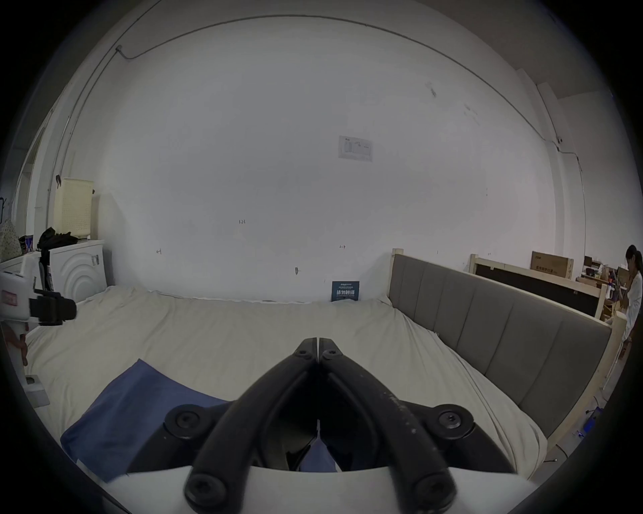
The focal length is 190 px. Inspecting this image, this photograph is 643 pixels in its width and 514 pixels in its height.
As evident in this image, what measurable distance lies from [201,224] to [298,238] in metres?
0.621

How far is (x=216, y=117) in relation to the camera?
2.992ft

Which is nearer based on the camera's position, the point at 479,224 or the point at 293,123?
the point at 293,123

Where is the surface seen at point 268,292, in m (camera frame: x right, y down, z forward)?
(-0.331, 0.214, 1.131)

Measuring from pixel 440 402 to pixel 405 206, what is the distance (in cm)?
113.6

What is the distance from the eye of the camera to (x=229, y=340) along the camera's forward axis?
61.4 centimetres

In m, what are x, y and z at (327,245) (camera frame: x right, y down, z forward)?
(0.032, -0.075, 1.142)

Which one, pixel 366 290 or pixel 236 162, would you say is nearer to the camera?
pixel 236 162

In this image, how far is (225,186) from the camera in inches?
39.61

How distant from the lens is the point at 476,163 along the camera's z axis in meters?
1.201

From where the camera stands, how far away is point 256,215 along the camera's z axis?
105.9 centimetres

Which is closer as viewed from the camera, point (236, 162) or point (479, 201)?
point (236, 162)

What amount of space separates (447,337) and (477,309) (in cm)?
17.2

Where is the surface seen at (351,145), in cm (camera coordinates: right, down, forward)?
(18.7, -71.8, 107.0)

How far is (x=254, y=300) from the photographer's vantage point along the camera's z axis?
44.30 inches

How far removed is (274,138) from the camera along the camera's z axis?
1002 millimetres

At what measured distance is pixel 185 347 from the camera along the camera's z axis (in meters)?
0.510

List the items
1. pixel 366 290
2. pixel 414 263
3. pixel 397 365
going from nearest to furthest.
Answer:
1. pixel 397 365
2. pixel 414 263
3. pixel 366 290

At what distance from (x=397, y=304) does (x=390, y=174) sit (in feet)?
2.704

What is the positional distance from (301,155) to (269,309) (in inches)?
35.75

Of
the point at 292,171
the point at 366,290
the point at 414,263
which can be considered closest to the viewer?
the point at 414,263

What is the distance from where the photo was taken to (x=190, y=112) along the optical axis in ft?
2.843

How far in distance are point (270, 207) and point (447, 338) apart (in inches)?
42.84
